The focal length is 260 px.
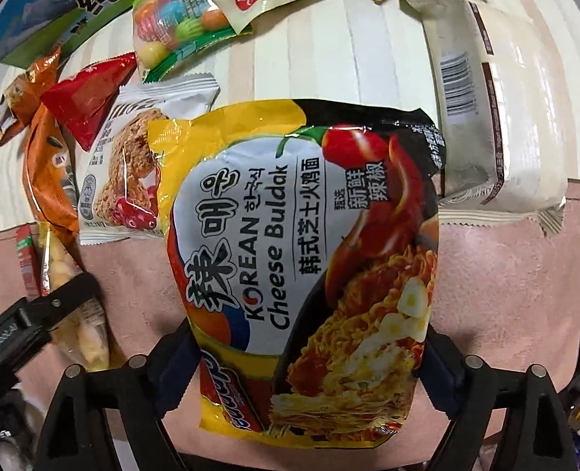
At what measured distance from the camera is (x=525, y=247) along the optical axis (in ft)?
0.285

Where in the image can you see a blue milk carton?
(57, 1)

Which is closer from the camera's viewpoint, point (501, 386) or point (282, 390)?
point (501, 386)

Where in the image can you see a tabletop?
(390,47)

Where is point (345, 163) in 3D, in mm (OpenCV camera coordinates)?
(15, -20, 67)

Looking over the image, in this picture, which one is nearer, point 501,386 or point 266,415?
point 501,386

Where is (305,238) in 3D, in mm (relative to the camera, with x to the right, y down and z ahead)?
(4, 1, 66)

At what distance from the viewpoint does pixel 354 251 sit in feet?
0.212

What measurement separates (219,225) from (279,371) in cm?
4.9

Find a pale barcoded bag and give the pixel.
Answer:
(486, 122)

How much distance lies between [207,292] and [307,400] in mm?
51

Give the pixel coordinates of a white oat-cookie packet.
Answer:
(120,172)

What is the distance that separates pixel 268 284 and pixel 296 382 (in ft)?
0.117

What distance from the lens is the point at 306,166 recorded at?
0.227 feet

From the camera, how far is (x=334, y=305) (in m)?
0.067

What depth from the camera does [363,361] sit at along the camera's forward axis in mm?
70

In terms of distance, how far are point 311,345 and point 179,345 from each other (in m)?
0.045

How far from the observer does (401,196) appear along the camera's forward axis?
63mm

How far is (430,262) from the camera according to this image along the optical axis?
0.063m

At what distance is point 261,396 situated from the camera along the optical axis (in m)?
0.078
